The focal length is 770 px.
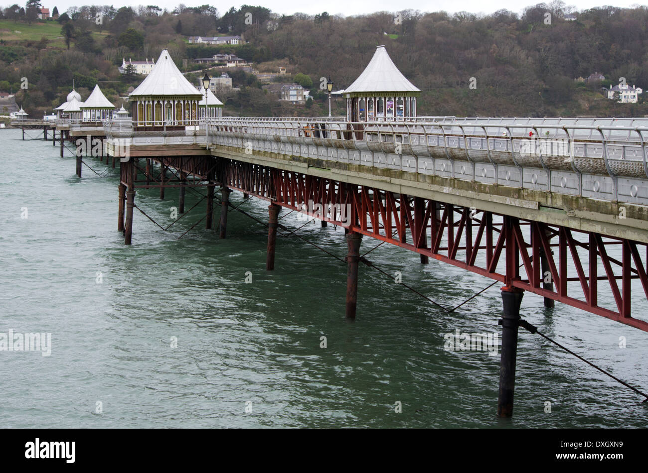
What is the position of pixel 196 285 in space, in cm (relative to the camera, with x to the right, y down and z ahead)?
(-502, 194, 3042)

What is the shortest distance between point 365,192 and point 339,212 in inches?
93.8

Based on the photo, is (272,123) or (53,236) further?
(53,236)

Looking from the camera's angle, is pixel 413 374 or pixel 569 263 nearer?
pixel 413 374

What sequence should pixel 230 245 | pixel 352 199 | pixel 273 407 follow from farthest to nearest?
pixel 230 245 → pixel 352 199 → pixel 273 407

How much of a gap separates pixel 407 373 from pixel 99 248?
22.4 m

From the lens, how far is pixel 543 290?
15.6 metres

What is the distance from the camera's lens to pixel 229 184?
132 feet

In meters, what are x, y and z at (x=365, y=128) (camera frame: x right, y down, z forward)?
(1.33, -3.51, 24.98)

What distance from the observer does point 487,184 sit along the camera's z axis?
16.9 metres

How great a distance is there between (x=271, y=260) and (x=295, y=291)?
3684 mm

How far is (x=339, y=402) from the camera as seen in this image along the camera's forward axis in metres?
18.8

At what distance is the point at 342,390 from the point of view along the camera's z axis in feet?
63.9

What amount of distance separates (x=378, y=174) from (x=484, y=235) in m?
22.6

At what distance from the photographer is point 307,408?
60.9 feet

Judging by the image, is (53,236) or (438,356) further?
(53,236)

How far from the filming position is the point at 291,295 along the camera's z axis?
1136 inches

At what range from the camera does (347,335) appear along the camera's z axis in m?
23.8

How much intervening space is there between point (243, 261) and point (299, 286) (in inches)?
210

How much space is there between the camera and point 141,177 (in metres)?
75.7

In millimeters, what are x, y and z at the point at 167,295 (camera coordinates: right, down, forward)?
(-5874, 2213, 28922)

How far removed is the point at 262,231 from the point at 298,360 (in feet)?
70.1

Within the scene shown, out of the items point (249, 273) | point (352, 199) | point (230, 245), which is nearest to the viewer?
point (352, 199)
